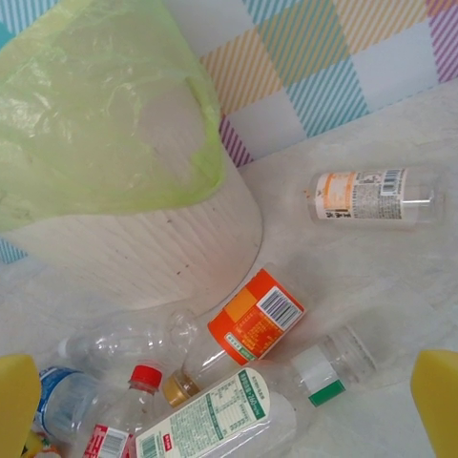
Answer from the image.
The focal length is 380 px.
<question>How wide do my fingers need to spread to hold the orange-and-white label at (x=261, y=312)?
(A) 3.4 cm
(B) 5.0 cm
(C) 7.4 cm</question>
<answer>C</answer>
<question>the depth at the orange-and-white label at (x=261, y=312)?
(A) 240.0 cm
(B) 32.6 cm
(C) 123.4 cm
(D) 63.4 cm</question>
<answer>B</answer>
